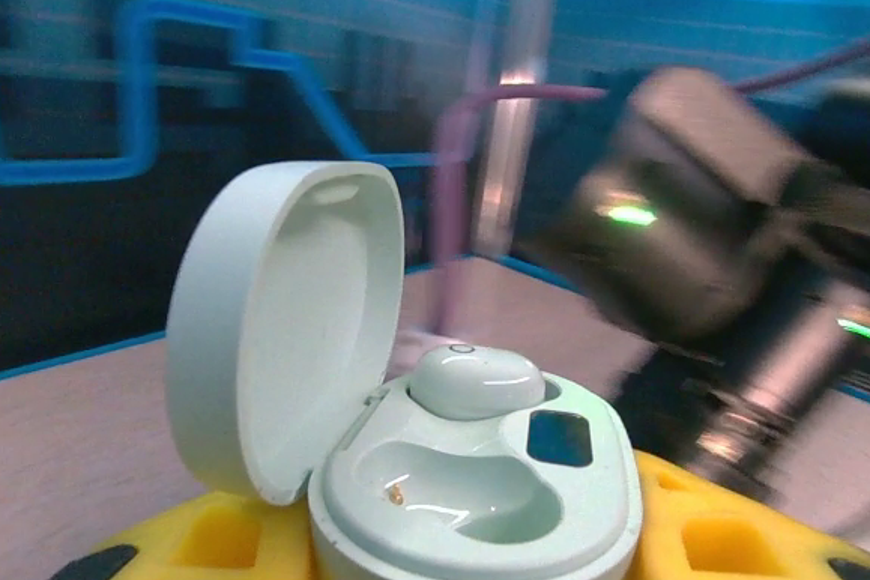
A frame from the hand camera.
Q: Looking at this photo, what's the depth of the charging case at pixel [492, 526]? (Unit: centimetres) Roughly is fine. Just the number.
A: 7
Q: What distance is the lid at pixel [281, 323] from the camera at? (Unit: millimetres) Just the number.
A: 75
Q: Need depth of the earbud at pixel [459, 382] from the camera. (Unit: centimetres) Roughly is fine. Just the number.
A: 8
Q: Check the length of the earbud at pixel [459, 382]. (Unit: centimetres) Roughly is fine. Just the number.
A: 2
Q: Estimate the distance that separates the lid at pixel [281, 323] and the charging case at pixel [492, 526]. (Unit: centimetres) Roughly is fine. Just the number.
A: 4
